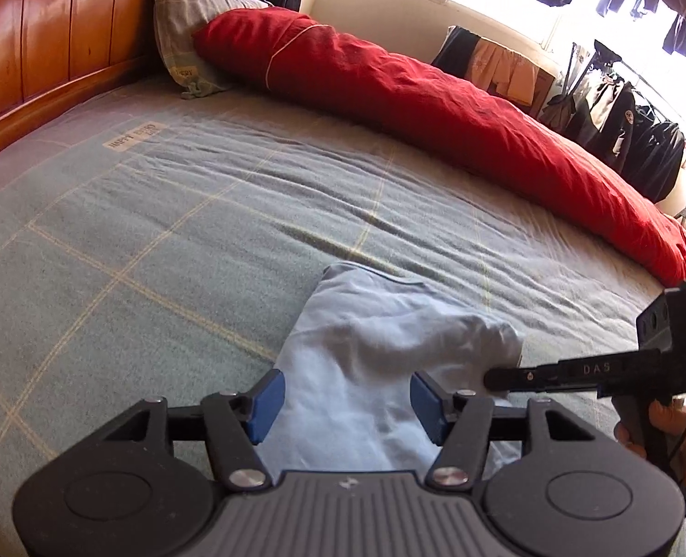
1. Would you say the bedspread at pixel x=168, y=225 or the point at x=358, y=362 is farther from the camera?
The bedspread at pixel x=168, y=225
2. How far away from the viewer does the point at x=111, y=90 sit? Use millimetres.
Approximately 584 mm
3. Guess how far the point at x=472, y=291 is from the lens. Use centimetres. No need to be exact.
Approximately 37 cm
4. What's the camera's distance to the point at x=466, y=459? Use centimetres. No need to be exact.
Approximately 6 cm
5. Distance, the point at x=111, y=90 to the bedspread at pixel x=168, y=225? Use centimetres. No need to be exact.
Approximately 62 cm
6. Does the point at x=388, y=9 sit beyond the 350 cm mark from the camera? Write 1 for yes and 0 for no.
0
